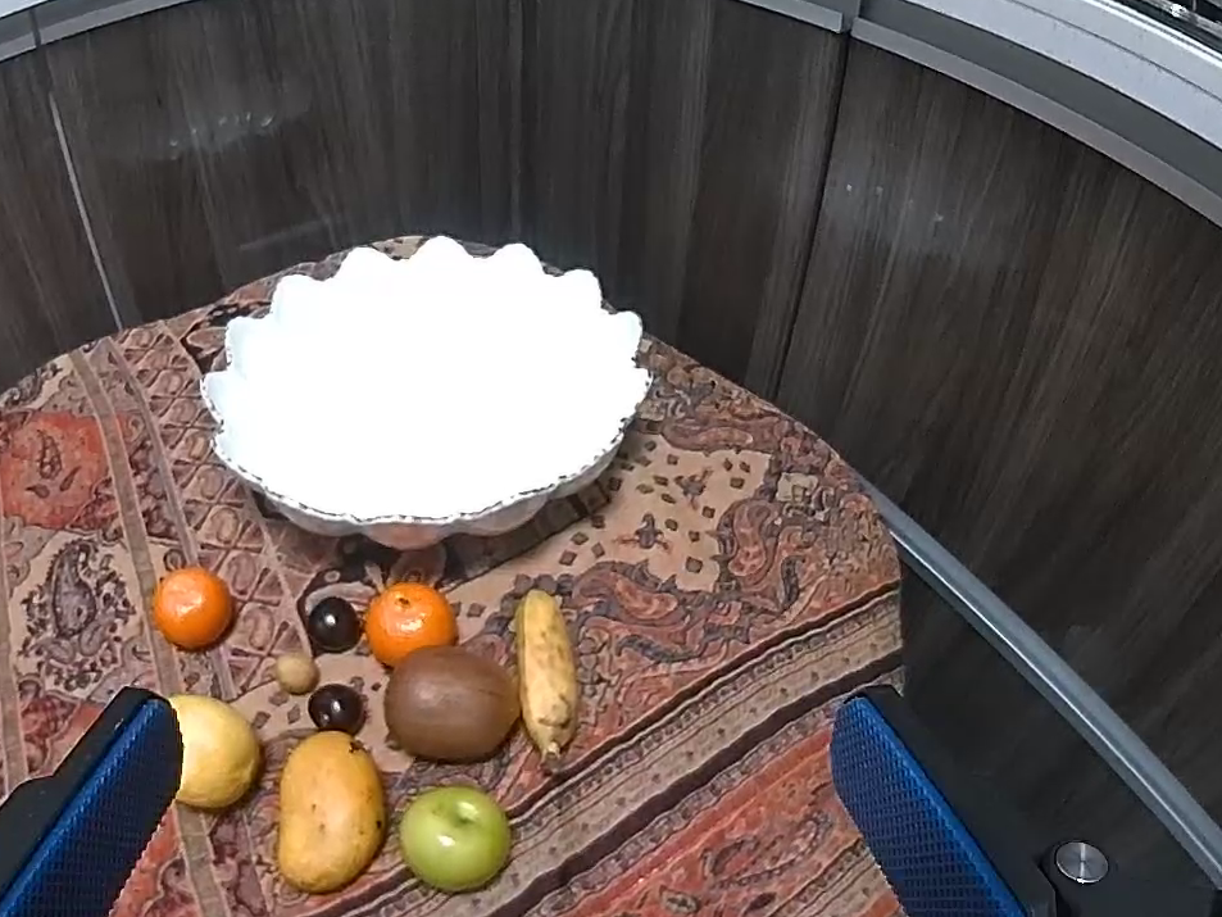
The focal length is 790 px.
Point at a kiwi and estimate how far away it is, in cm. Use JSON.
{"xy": [451, 706], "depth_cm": 34.8}
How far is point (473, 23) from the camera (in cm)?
68.0
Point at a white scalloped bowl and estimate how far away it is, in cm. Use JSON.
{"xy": [425, 396], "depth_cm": 55.5}
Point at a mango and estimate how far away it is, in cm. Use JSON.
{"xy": [328, 808], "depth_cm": 31.7}
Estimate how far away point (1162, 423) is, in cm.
32.0
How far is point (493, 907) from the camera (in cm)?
31.4
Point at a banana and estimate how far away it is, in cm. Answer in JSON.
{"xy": [548, 671], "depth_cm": 38.0}
